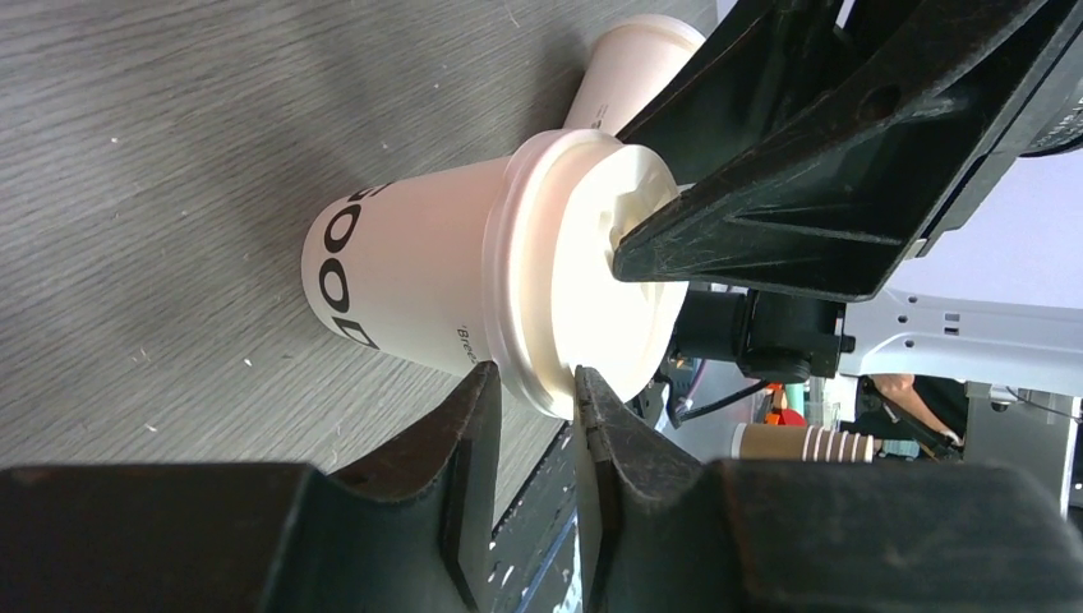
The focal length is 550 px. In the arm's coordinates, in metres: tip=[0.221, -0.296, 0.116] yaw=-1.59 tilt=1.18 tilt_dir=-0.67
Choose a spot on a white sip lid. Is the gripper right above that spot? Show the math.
White sip lid: pixel (570, 318)
Spot straight below the gripper: (431, 364)
Offset right in the image ≈ 0.004 m
Offset up in the image ≈ 0.016 m
Image right, in the arm's axes = (cos(yaw), sin(yaw)) = (cos(-1.59), sin(-1.59)) = (-0.019, -1.000)
Image up, in the arm's axes = (-sin(yaw), cos(yaw)) = (1.000, -0.019)
Move = offset right × image right + offset up × image up = 0.004 × (-0.019, -1.000) + 0.016 × (1.000, -0.019) = (0.016, -0.004) m
Target = tip + move = (0.221, -0.296) + (0.016, -0.004) = (0.237, -0.300) m
Distance to move = √(0.016² + (-0.004)²) = 0.016 m
Lined up (within 0.02 m)? 0.016 < 0.02, so yes
